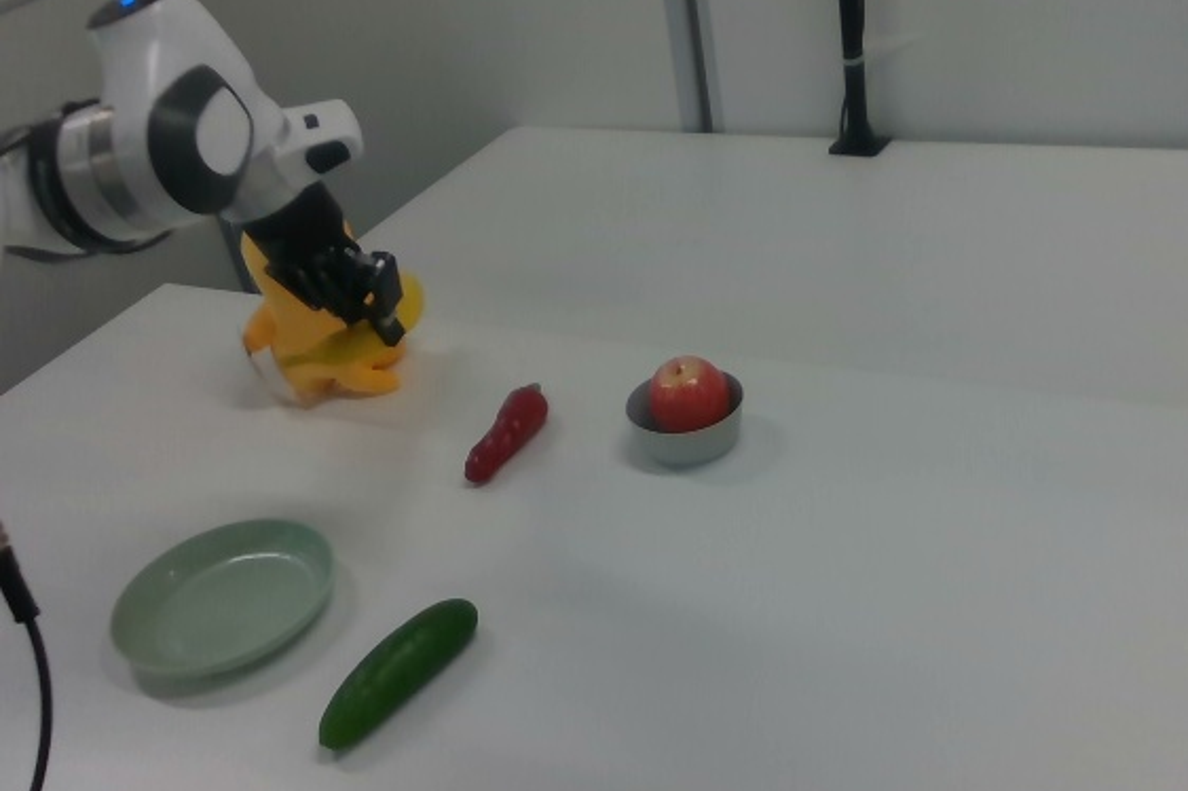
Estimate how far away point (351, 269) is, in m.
1.076
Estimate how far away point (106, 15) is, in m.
0.905
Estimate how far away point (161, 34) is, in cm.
89.3
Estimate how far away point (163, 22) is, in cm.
89.4
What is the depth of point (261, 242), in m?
1.041
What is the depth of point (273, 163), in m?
0.987
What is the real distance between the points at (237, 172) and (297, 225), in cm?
12.4
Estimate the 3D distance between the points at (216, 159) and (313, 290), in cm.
23.7
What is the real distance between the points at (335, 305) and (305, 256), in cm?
9.3
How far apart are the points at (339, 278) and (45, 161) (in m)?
0.260
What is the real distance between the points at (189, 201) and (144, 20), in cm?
13.2
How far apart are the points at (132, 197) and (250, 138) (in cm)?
9.7
